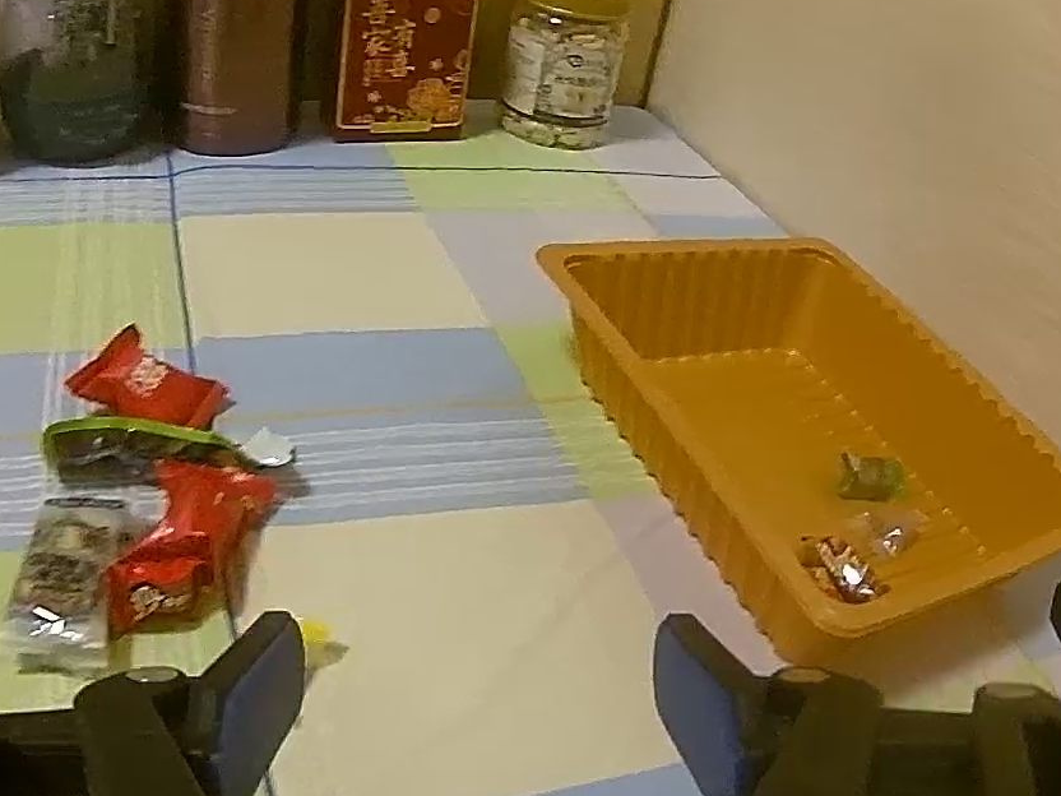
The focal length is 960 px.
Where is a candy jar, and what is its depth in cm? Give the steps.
Pixel: (569, 58)
Edges: (506, 50), (619, 66)
Apparent size = √((619 - 506)² + (66 - 50)²) = 114 px
Actual size ≈ 9.6 cm
Depth = focal length · actual size / apparent size = 960 · 9.6 / 114 = 80.8 cm
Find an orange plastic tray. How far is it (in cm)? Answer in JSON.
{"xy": [994, 410], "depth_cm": 45.6}
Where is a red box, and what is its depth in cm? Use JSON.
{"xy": [407, 40], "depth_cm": 69.7}
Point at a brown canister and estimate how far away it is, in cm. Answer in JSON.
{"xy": [237, 19], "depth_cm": 63.8}
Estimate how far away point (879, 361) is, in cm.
52.7
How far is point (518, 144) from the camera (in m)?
0.78
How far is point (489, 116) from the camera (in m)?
0.82
